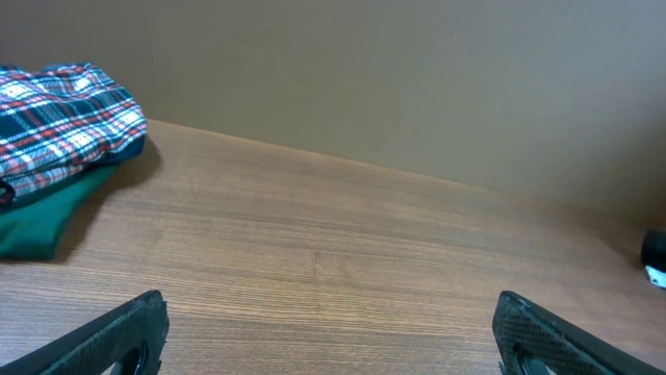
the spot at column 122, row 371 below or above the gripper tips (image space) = Below.
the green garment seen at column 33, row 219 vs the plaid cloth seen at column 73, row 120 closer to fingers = The green garment.
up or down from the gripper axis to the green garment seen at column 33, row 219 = Down.
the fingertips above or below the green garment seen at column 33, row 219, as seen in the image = Below.
